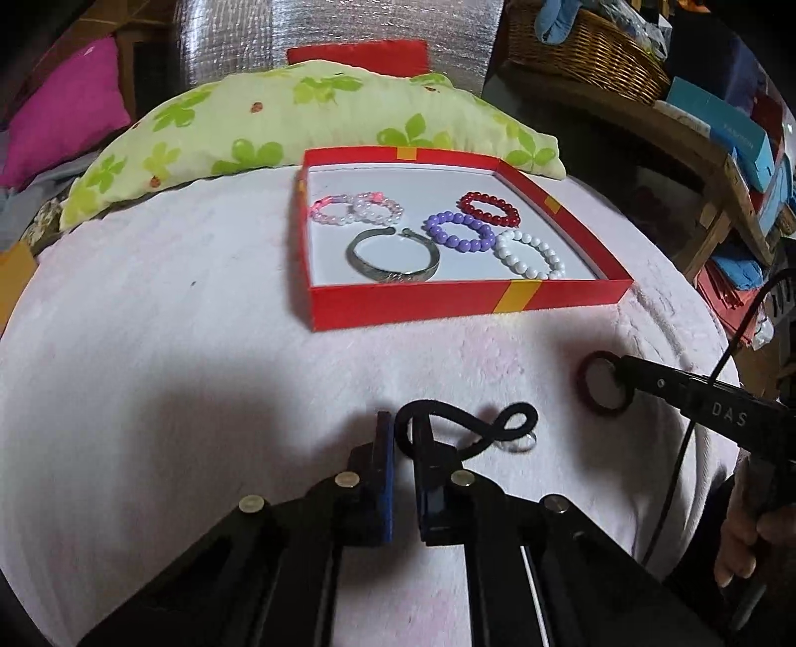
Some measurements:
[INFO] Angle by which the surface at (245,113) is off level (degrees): 42
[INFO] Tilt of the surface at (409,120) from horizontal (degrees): 66
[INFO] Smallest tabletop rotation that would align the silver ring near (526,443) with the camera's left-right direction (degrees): 12
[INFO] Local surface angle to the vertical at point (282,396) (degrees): 90
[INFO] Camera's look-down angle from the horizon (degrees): 48
